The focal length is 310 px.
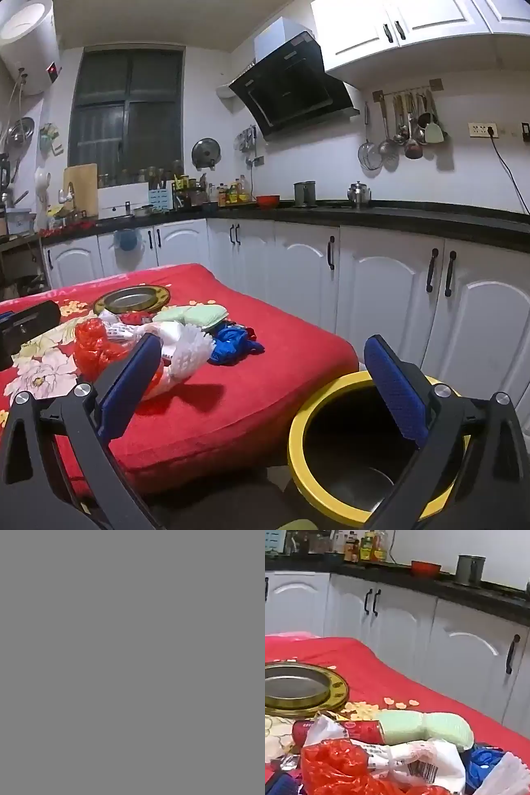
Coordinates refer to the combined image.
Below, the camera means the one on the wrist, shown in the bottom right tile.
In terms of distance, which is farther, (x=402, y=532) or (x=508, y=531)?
(x=402, y=532)

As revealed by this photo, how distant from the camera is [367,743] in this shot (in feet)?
0.98

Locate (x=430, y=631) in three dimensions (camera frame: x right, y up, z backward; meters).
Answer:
(0.125, 0.119, -1.200)

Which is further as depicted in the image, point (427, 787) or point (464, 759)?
point (464, 759)

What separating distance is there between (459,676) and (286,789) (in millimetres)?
1036

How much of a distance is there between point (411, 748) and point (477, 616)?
32.33 inches

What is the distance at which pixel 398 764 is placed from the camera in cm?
27.2

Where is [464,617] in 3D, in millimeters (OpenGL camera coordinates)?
(229, 159, -1069)

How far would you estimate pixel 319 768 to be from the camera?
20.9cm

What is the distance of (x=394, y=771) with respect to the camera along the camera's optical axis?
10.64 inches

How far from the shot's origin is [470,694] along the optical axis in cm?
107.6

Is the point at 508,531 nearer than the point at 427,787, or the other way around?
the point at 427,787

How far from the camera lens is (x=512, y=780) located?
234 mm

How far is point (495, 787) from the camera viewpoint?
236mm

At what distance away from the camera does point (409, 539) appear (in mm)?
2001

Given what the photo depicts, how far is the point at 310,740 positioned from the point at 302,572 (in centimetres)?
153.4

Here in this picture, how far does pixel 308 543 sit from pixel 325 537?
0.416 feet

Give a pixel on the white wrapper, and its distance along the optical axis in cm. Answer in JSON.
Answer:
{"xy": [425, 770], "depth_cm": 27.5}
